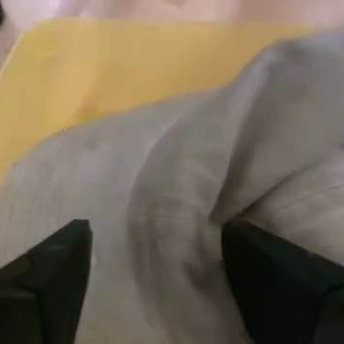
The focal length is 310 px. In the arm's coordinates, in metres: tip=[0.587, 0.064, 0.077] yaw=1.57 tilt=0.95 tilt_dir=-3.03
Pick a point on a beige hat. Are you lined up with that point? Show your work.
Beige hat: at (220, 191)
Going straight down, the gripper lands at: (156, 226)
Error right in the image: about 0.020 m
Error up in the image: about 0.003 m
Image right, in the arm's axes = (cos(yaw), sin(yaw)) = (cos(1.57), sin(1.57)) = (0.001, 1.000)
Image up, in the arm's axes = (-sin(yaw), cos(yaw)) = (-1.000, 0.001)
Move = error right * image right + error up * image up = 0.020 * (0.001, 1.000) + 0.003 * (-1.000, 0.001) = (-0.003, 0.020) m
Goal = tip + move = (0.587, 0.064) + (-0.003, 0.020) = (0.584, 0.084) m
Distance to move = sqrt((-0.003)^2 + 0.020^2) = 0.02022 m
Lined up (within 0.02 m)? 0.02022 >= 0.02, so no
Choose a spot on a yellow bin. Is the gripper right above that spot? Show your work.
Yellow bin: at (67, 85)
Going straight down, the gripper lands at: (156, 226)
Error right in the image: about -0.058 m
Error up in the image: about 0.121 m
Image right, in the arm's axes = (cos(yaw), sin(yaw)) = (cos(1.57), sin(1.57)) = (0.001, 1.000)
Image up, in the arm's axes = (-sin(yaw), cos(yaw)) = (-1.000, 0.001)
Move = error right * image right + error up * image up = -0.058 * (0.001, 1.000) + 0.121 * (-1.000, 0.001) = (-0.121, -0.058) m
Goal = tip + move = (0.587, 0.064) + (-0.121, -0.058) = (0.466, 0.006) m
Distance to move = sqrt((-0.121)^2 + (-0.058)^2) = 0.134 m
Lined up (within 0.02 m)? 0.134 >= 0.02, so no
